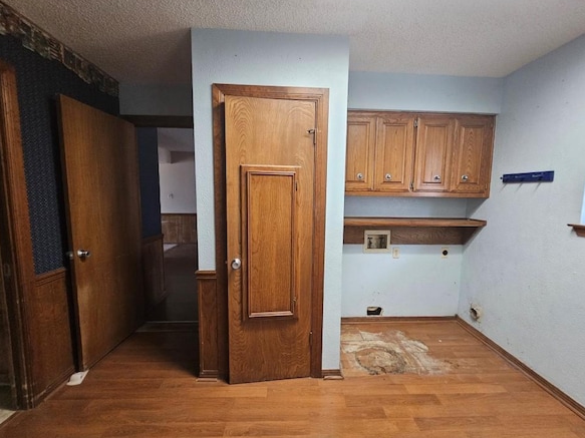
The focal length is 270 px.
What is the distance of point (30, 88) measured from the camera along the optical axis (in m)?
1.71

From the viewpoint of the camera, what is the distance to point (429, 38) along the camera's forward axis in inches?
69.7

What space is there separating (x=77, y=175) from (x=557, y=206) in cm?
335

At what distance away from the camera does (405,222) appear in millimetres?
2501

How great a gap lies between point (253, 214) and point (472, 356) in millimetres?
2150

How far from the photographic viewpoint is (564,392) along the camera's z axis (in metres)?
1.71

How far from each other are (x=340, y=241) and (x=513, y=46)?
1789mm

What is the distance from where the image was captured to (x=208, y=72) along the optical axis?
1737 mm

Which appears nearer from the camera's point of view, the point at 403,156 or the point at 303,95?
the point at 303,95

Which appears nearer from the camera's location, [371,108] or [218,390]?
[218,390]

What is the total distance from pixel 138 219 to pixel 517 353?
3.50 m

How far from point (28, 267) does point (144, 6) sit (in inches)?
65.0

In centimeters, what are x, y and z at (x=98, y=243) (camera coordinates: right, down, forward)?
(-150, 19, 212)

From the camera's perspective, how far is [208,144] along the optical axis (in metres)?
1.76

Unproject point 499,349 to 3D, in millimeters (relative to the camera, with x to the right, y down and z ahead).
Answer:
(1765, 1115, 2247)

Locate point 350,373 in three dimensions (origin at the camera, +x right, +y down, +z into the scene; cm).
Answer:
(44, 115, 198)

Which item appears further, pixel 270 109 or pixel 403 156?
pixel 403 156

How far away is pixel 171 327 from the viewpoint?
8.84 feet

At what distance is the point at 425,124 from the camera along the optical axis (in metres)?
2.39

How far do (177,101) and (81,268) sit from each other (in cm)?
166

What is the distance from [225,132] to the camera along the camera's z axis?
5.60 ft
